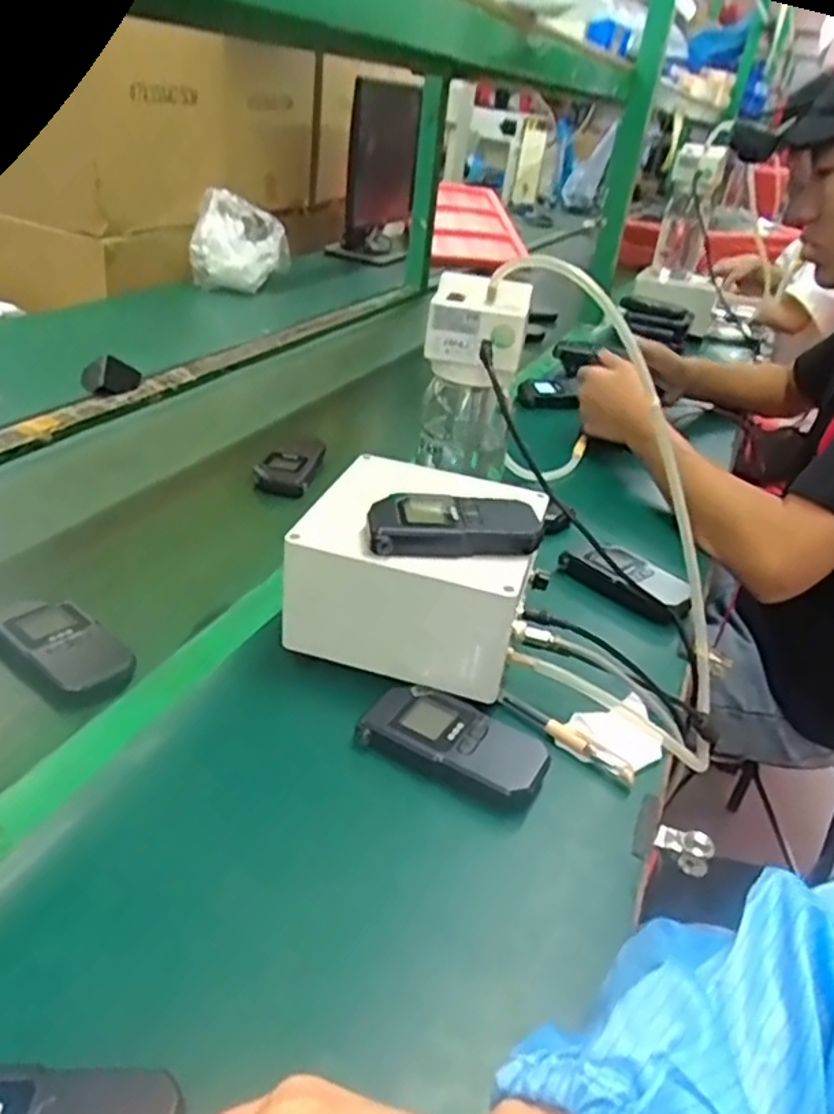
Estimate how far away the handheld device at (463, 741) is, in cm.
49.7
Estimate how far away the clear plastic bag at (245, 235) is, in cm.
141.1
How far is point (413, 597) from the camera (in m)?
0.521
